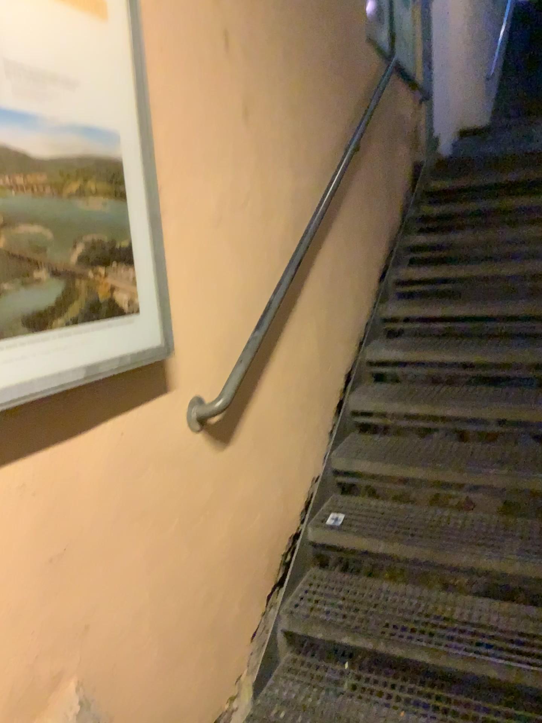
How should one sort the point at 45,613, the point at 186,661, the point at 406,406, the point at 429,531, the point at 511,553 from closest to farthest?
the point at 45,613 → the point at 186,661 → the point at 511,553 → the point at 429,531 → the point at 406,406

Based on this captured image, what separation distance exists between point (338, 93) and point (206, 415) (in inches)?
69.2

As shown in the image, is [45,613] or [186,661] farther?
[186,661]

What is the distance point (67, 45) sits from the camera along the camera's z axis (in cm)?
112

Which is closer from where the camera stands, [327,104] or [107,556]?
[107,556]

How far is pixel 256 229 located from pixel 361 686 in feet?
4.83

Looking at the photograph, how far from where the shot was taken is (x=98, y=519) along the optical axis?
51.4 inches

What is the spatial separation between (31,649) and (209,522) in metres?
0.64

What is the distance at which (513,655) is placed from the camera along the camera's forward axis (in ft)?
5.77

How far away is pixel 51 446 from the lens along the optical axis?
117 cm

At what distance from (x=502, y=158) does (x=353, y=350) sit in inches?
79.6

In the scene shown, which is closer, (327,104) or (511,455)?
(511,455)

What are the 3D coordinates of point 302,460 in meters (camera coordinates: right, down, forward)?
(0.12, 0.41, 2.30)

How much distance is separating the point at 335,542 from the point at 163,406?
2.94 feet

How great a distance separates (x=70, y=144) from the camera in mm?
1143

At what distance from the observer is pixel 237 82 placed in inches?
72.0

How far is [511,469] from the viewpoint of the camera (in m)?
2.16

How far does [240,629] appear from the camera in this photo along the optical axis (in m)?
1.89

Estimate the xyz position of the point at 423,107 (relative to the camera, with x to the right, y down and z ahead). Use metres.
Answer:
(1.13, -1.80, 4.39)

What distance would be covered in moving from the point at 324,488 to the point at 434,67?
3.52 m

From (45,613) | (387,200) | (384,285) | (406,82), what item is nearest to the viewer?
(45,613)

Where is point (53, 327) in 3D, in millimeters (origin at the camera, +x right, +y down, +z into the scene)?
(-408, -49, 1128)

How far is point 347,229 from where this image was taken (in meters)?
2.74
